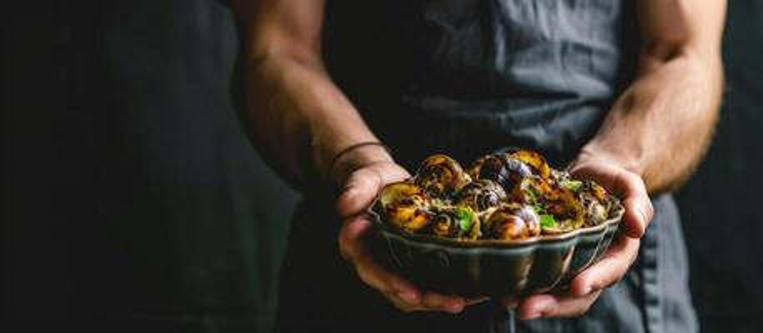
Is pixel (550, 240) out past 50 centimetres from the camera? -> yes
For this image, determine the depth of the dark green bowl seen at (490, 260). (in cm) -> 101.4 centimetres
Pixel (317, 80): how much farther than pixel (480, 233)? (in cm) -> 37.2 centimetres
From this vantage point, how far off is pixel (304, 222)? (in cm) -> 139.4 centimetres
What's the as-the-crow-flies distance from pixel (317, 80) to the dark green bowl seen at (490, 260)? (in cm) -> 44.1 centimetres
